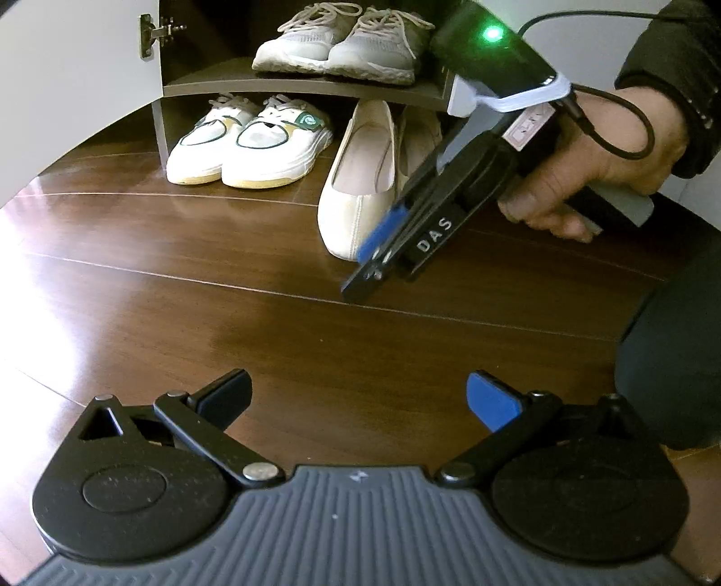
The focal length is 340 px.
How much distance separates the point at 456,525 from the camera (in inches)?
1.83

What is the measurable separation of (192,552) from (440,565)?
0.129ft

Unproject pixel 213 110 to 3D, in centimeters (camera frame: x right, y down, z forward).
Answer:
(-20.7, -26.6, 38.5)

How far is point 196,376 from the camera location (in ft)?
0.700

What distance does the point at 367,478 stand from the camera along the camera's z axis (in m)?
0.061

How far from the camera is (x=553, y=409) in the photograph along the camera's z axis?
0.084m

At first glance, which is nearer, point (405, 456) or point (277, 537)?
point (277, 537)

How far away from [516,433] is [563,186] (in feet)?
0.455

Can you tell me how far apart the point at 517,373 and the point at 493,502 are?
0.221 m

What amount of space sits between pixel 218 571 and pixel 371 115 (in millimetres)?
438

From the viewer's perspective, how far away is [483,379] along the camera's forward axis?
0.121 metres

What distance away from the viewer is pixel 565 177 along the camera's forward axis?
0.481 feet

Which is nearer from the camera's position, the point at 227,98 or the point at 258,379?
the point at 258,379

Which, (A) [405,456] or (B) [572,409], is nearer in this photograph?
(B) [572,409]

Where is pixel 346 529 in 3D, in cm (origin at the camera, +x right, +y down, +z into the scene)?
(-0.3, 3.8, 4.7)

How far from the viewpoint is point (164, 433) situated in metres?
0.082

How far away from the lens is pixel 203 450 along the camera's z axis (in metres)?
0.067
